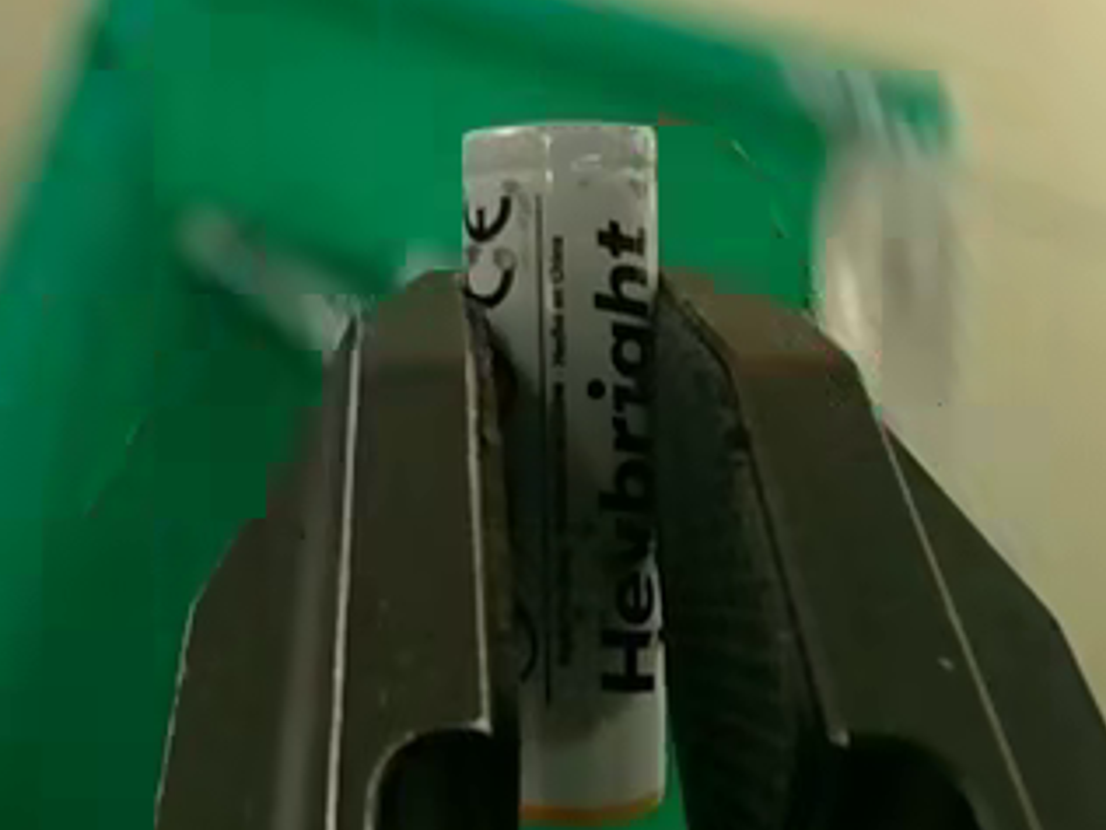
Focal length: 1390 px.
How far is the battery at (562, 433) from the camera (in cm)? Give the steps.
Actual span ≈ 4.5 cm
Opposite edges: (558, 124), (568, 821)
Apparent span = √((568 − 558)² + (821 − 124)²) = 697 px
Depth = focal length × actual span / apparent span = 1390 × 4.5 / 697 = 9.0 cm
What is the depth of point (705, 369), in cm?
7.9
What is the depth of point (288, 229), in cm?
21.7
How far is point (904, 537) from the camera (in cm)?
6.4
